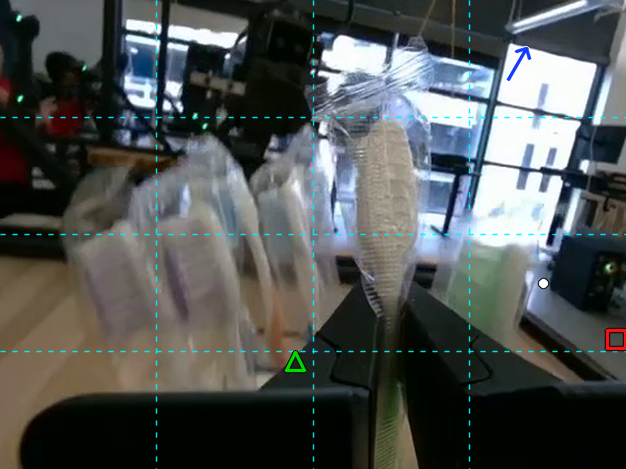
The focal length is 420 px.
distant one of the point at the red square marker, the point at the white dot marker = the point at the white dot marker
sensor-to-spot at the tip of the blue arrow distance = 4.33 metres
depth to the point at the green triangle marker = 0.07 metres
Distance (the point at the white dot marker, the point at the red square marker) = 0.88 metres
